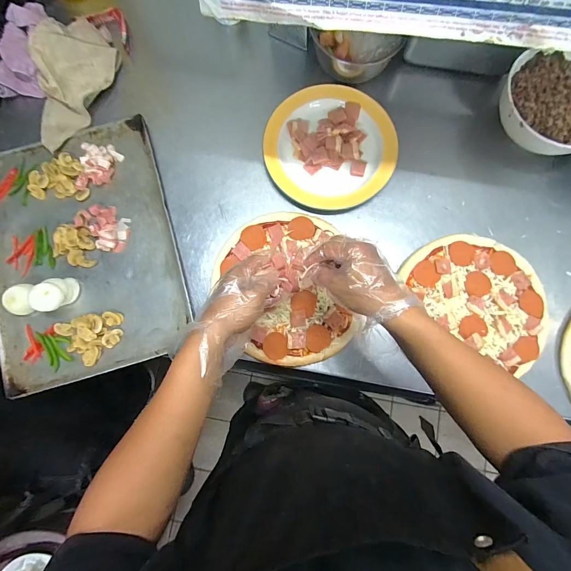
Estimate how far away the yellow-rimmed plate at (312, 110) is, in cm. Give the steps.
Edge pixels: (262, 147), (398, 147)
True size ≈ 25.3 cm
Size in the image = 398 − 262 = 136 px
Focal length ≈ 310 px
Distance = focal length × true size / size in the image = 310 × 25.3 / 136 = 57.7 cm
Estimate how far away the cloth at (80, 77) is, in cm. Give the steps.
Edge pixels: (52, 17), (52, 153)
True size ≈ 25.8 cm
Size in the image = 153 − 17 = 136 px
Distance = focal length × true size / size in the image = 310 × 25.8 / 136 = 58.8 cm
